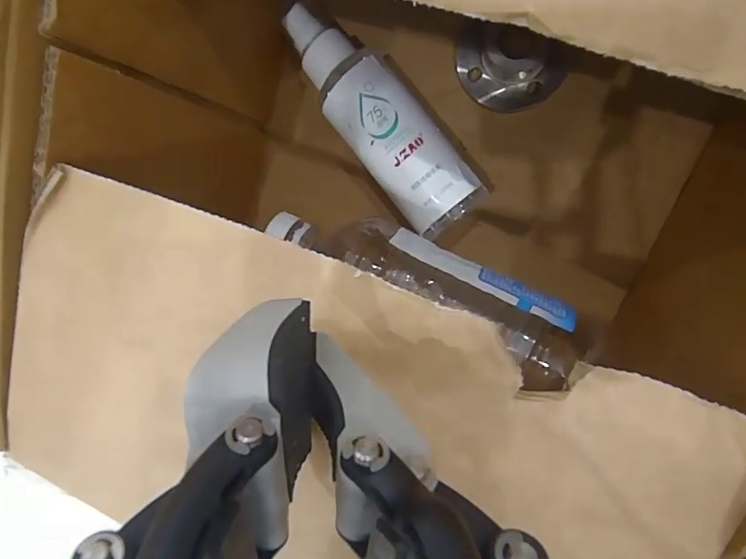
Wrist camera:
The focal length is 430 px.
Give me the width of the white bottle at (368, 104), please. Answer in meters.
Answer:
0.038 meters
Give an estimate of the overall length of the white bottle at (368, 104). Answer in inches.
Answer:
5.4 inches
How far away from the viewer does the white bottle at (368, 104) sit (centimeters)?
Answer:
20.4 centimeters
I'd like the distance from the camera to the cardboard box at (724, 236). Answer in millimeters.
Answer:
153 millimeters
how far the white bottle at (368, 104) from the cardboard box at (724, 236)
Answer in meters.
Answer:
0.156 meters
